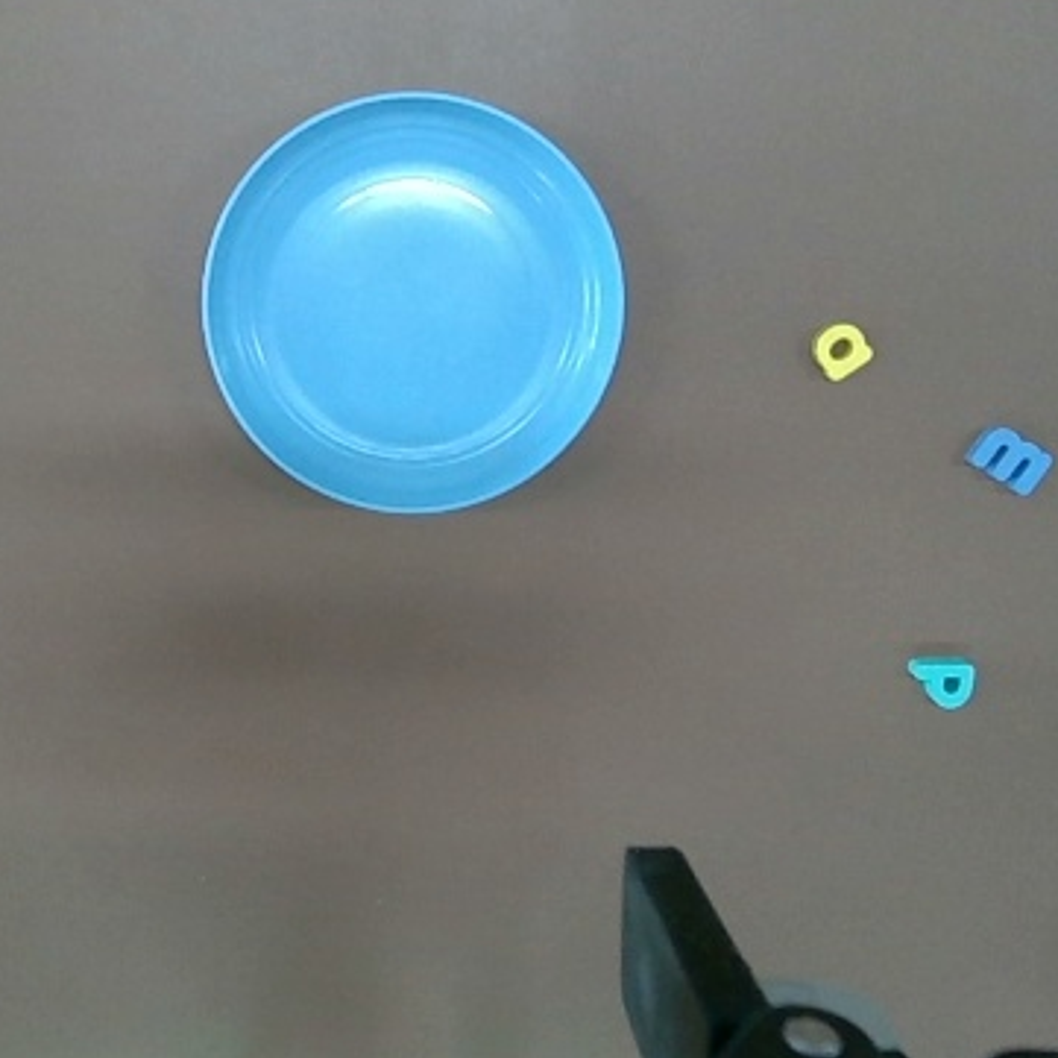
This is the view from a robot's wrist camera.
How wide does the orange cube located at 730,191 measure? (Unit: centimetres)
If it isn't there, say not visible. not visible
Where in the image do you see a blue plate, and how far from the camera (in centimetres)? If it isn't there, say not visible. 414,300, 55.1 cm
